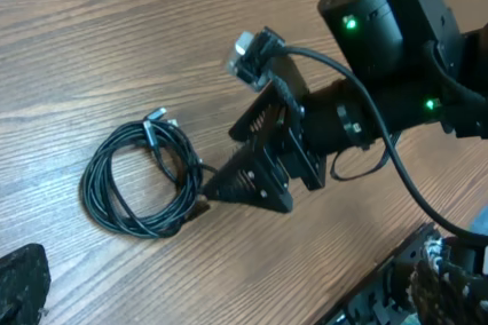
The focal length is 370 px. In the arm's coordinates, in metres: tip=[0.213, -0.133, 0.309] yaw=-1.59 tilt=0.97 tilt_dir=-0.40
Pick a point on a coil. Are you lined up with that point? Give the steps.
Coil: pixel (144, 176)
Going straight down, the gripper lands at: (75, 289)
Gap right in the picture ≈ 0.054 m
Gap up in the picture ≈ 0.121 m
Picture right, in the arm's axes = (cos(yaw), sin(yaw)) = (cos(-1.59), sin(-1.59)) = (-0.019, -1.000)
Picture up, in the arm's axes = (-sin(yaw), cos(yaw)) = (1.000, -0.019)
Move = gap right * picture right + gap up * picture up = 0.054 * (-0.019, -1.000) + 0.121 * (1.000, -0.019) = (0.120, -0.056) m
Target = tip + move = (0.213, -0.133) + (0.120, -0.056) = (0.333, -0.189) m
Length of the move = sqrt(0.120^2 + (-0.056)^2) = 0.132 m
Lined up (within 0.02 m)? 0.132 >= 0.02, so no
